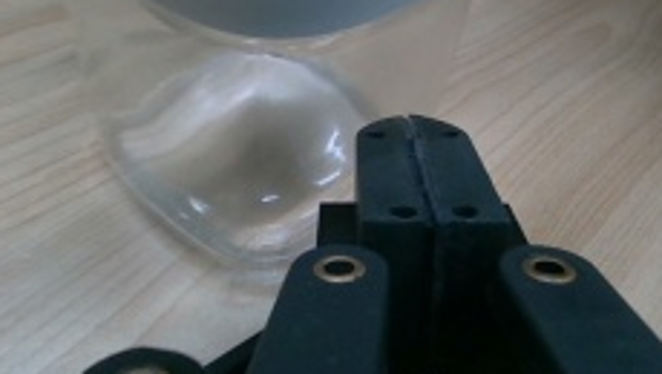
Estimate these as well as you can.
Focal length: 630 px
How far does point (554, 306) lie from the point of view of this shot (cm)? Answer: approx. 7 cm
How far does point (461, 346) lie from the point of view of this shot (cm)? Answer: approx. 9 cm
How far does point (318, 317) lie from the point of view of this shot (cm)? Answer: approx. 7 cm
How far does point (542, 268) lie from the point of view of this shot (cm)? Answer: approx. 8 cm
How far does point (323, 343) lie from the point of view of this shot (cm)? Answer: approx. 6 cm
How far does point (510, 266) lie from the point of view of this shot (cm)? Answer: approx. 7 cm
